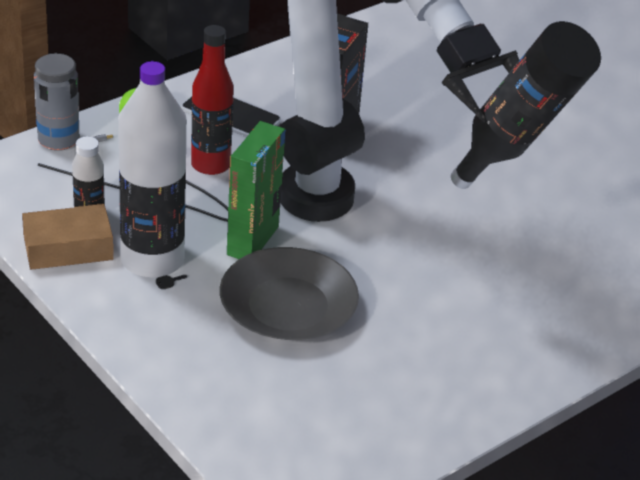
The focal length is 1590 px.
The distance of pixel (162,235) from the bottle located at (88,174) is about 0.15 m.
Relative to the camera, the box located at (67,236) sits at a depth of 2.15 m.
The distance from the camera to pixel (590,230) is 2.31 m.
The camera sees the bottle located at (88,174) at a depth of 2.19 m.
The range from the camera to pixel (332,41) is 2.15 m.
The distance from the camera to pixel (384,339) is 2.10 m.
